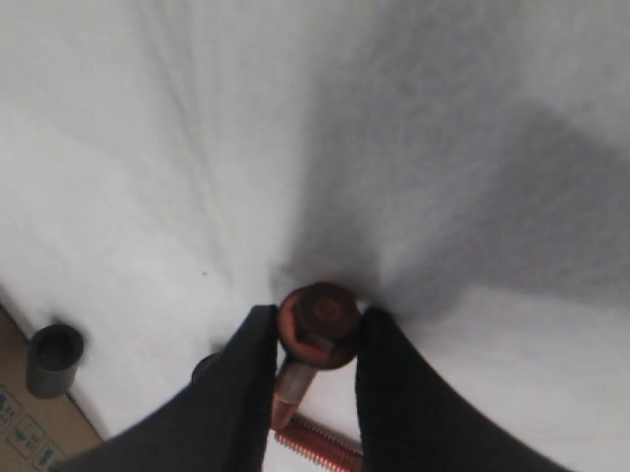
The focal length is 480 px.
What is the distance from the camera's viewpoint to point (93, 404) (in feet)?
0.681

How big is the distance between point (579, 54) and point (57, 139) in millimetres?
113

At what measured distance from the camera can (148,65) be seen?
96 millimetres

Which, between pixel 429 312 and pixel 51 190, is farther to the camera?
pixel 51 190

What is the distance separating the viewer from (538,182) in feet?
0.263

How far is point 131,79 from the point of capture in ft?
0.328

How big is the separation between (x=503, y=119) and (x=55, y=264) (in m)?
0.139

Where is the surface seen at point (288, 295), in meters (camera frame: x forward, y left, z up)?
(0.111, 0.007, -0.018)

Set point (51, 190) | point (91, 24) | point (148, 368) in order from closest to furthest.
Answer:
point (91, 24) → point (51, 190) → point (148, 368)

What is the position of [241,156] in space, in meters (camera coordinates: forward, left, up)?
(0.101, 0.016, 0.012)

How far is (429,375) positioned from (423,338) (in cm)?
1.8

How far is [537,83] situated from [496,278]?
0.039 metres

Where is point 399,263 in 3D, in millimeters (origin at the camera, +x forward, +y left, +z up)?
(101, -17, -10)

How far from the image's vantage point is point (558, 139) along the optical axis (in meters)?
0.075

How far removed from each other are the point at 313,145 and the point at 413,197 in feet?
0.070

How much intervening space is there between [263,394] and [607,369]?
0.068 metres

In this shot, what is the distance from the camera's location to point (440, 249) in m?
0.095

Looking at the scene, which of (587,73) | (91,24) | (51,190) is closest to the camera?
(587,73)

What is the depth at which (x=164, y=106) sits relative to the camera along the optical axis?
101 millimetres

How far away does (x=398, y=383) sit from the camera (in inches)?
3.61

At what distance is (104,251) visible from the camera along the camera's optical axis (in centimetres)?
13.9

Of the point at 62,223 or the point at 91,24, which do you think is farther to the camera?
the point at 62,223

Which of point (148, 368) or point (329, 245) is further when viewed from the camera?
point (148, 368)
